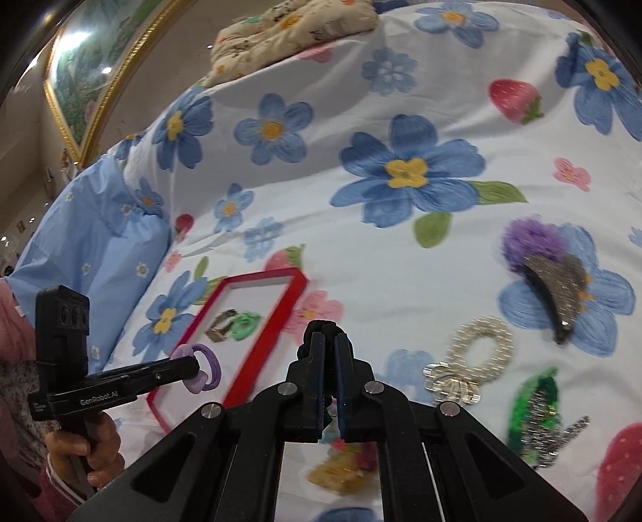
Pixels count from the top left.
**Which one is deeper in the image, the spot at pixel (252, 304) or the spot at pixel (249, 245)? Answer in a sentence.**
The more distant is the spot at pixel (249, 245).

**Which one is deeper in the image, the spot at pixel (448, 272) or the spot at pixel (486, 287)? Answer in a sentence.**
The more distant is the spot at pixel (448, 272).

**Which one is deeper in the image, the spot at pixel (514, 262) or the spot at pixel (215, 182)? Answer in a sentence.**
The more distant is the spot at pixel (215, 182).

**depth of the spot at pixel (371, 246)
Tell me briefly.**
About 332mm.

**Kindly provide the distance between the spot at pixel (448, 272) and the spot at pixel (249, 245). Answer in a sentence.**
The distance is about 411mm.

